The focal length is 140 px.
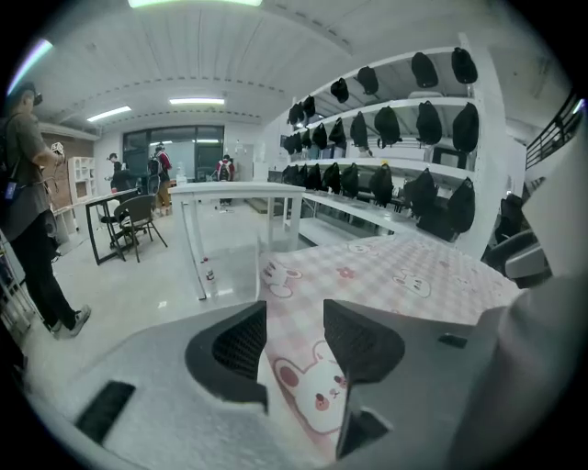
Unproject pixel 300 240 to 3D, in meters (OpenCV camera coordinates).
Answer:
(0.099, 0.080, 1.877)

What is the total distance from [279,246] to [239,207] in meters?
2.15

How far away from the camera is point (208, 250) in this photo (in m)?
1.46

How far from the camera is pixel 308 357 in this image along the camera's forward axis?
0.11 m

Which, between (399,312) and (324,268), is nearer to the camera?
(399,312)

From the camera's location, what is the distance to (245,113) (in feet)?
10.62

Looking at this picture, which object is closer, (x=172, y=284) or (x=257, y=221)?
(x=172, y=284)

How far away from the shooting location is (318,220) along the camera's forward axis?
2.23 m

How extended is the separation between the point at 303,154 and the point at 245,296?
5.145ft

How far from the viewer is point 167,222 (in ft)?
6.82

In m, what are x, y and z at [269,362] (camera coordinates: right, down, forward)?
(-0.023, 0.123, 0.105)

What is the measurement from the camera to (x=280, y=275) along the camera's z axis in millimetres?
227

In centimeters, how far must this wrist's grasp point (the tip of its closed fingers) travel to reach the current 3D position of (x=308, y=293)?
9.3

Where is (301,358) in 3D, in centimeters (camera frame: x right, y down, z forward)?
(0.8, 12.3, 11.0)

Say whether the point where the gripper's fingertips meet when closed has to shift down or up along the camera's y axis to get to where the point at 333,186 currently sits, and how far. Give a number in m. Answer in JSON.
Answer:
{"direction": "up", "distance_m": 0.457}

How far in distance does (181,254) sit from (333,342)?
1.77 m

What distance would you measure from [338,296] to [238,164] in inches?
175.49

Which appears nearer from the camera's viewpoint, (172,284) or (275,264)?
(275,264)

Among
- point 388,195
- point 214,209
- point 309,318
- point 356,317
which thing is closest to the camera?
point 356,317

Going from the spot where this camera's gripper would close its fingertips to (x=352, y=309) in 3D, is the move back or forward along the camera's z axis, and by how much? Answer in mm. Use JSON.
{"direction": "back", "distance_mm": 36}

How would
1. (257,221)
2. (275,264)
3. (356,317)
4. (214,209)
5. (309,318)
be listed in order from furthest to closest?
(214,209)
(257,221)
(275,264)
(309,318)
(356,317)

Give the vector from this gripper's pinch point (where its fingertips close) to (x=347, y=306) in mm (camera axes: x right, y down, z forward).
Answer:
(27, -7, -29)

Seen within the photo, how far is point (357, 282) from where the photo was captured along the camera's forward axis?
0.734 feet

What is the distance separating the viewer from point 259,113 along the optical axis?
3.27m

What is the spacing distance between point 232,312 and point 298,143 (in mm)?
1771

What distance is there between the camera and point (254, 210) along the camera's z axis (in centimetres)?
315.5

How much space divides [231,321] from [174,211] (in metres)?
0.80
